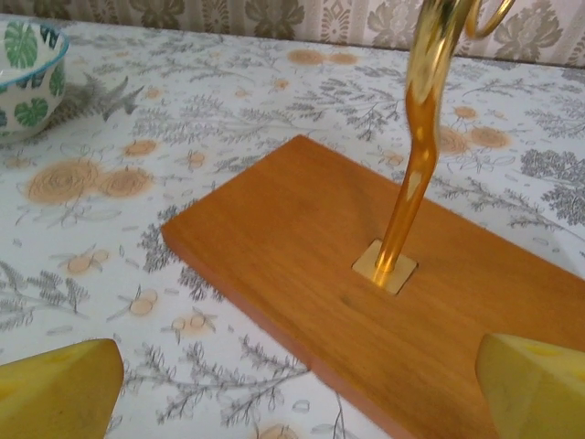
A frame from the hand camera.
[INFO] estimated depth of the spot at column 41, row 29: 28 cm
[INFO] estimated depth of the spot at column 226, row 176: 25 cm
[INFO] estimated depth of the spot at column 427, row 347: 15 cm
